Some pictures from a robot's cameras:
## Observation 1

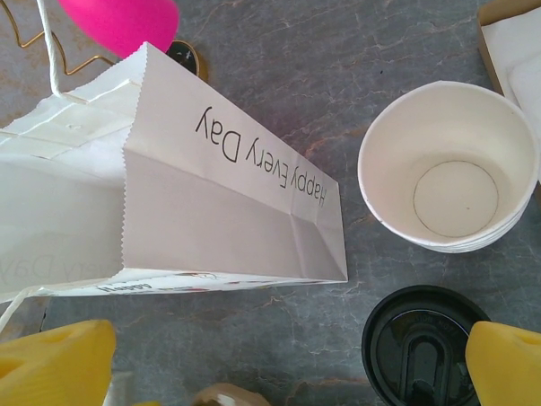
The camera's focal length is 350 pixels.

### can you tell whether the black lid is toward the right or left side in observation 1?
Right

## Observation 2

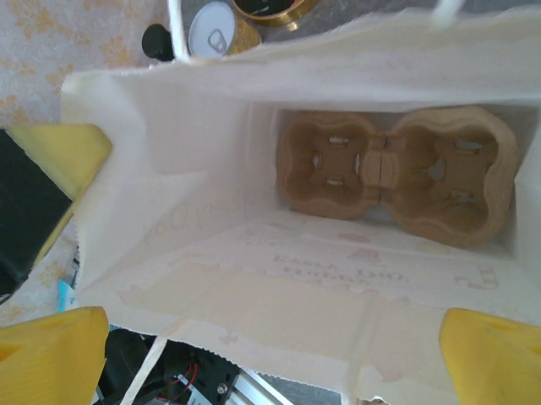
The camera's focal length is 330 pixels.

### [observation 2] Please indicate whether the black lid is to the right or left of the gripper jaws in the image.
Left

